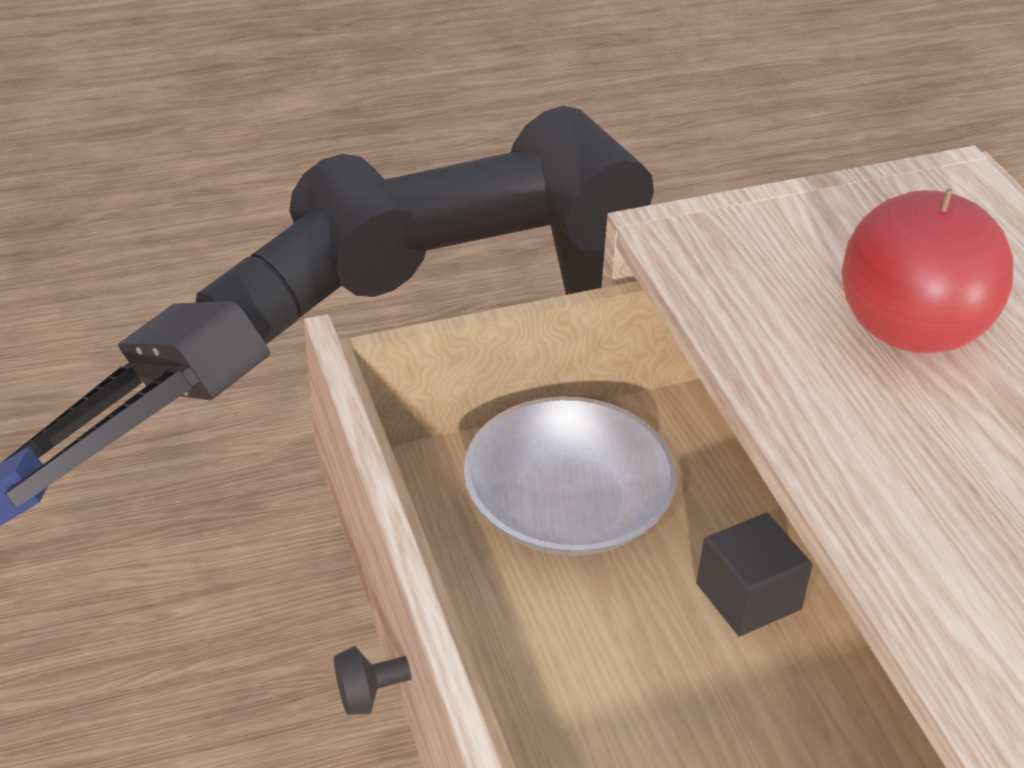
The cube near [753, 573] sits 25 inches from the camera.
Point [407, 441] sits 30 inches from the camera.
The distance between the lens and the bowl near [570, 475] is 29 inches.
The camera depth at point [233, 287] is 35 inches.
The real-world distance between the bowl near [570, 475] and point [14, 134] is approximately 47 inches.
Measured from the camera, point [701, 184] is 66 inches away.
The estimated depth of point [494, 7] from the camera is 77 inches.
The photo places point [187, 569] at a depth of 49 inches.
